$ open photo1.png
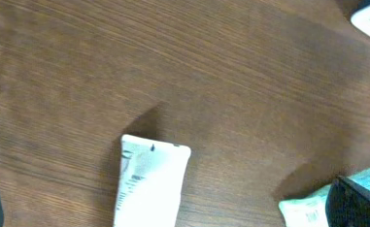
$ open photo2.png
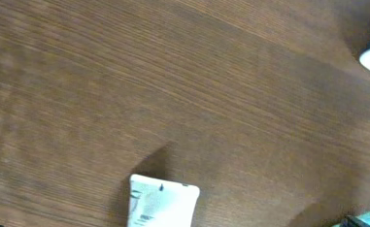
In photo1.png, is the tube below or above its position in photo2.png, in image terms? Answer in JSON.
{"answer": "above"}
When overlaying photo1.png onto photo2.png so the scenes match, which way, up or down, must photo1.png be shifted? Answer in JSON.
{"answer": "down"}
